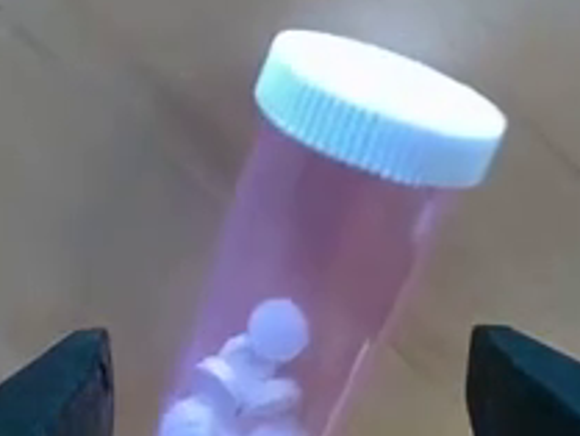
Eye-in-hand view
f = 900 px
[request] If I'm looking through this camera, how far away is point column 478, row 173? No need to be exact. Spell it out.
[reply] Four inches
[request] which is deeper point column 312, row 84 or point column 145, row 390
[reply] Point column 145, row 390
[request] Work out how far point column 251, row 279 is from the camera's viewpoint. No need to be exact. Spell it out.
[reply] Five inches
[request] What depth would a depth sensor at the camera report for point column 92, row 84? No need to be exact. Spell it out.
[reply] Four inches
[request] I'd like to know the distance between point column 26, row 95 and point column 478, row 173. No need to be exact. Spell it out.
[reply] Two inches
